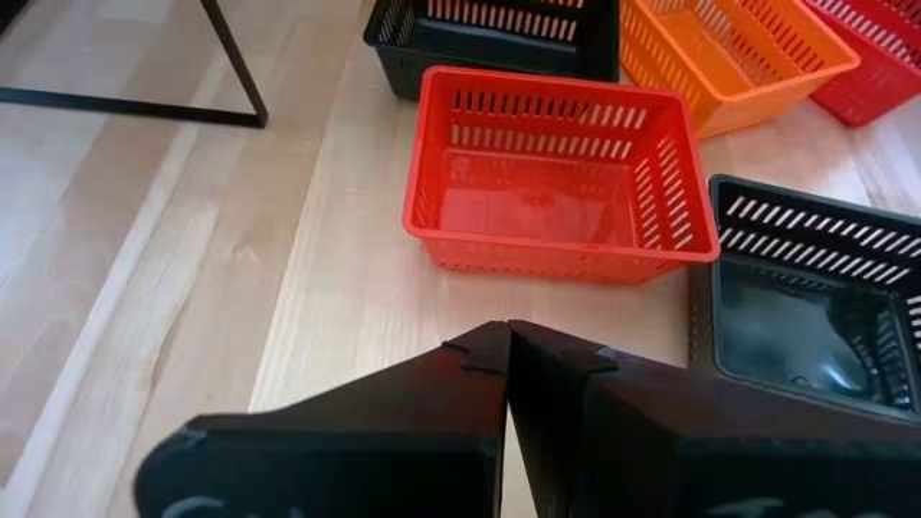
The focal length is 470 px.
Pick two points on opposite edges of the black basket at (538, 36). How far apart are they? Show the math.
Physical span ≈ 15.8 cm
Edge pixels: (376, 50), (618, 50)
Span in the image = 618 − 376 = 242 px
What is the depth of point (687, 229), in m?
0.245
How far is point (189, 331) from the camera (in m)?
0.247
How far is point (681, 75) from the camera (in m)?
0.303
